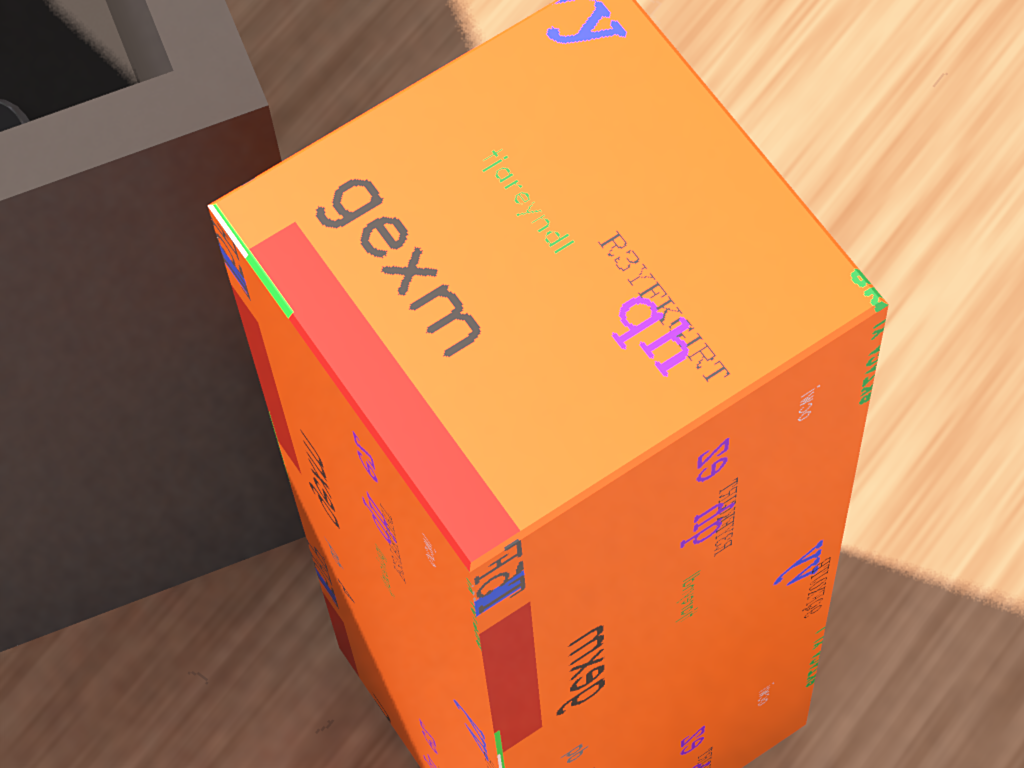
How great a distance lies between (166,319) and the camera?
18.28 inches

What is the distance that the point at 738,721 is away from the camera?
51.1 cm

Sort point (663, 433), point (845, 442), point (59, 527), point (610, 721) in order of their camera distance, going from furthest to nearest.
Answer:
1. point (59, 527)
2. point (610, 721)
3. point (845, 442)
4. point (663, 433)

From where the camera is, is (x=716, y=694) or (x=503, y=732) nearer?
(x=503, y=732)

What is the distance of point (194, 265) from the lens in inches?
17.79

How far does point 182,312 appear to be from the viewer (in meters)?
0.464

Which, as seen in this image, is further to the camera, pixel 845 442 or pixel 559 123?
pixel 845 442

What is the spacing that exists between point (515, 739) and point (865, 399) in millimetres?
83

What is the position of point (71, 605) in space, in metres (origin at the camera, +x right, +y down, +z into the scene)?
(-0.092, 0.046, 0.554)

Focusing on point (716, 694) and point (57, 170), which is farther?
point (716, 694)

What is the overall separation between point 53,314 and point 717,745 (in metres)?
0.159

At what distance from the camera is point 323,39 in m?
0.623

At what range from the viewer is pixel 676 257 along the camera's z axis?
376 millimetres

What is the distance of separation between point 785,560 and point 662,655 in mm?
26

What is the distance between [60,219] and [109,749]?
0.164 meters

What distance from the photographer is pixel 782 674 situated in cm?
50.2

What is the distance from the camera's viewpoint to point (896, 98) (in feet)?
2.000

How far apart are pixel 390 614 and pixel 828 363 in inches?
4.33

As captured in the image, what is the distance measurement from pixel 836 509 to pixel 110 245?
0.127 metres

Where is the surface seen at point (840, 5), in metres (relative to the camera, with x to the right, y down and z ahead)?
(0.077, -0.089, 0.621)

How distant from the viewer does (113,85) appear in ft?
2.021

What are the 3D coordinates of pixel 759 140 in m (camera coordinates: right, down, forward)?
(0.057, -0.056, 0.607)

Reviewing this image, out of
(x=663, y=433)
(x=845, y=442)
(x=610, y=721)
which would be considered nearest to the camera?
(x=663, y=433)
